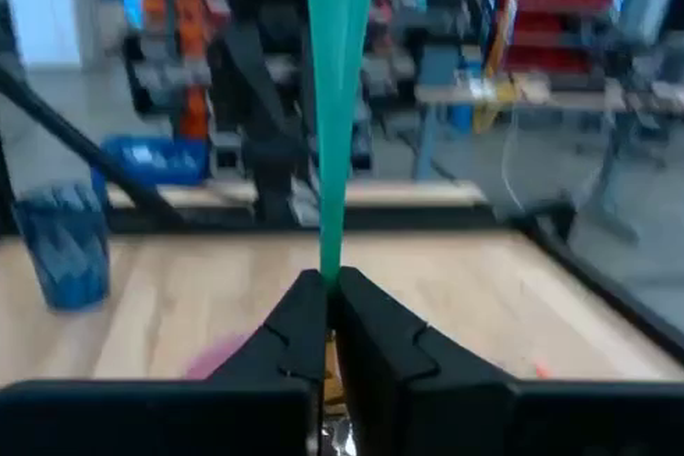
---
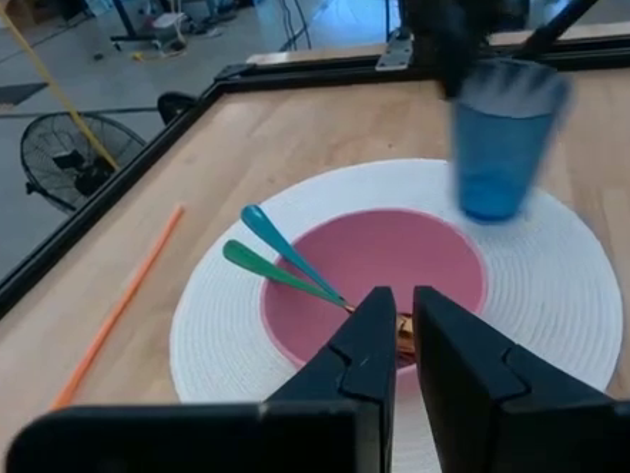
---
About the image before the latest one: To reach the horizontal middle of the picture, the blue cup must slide right.
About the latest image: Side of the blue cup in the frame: right.
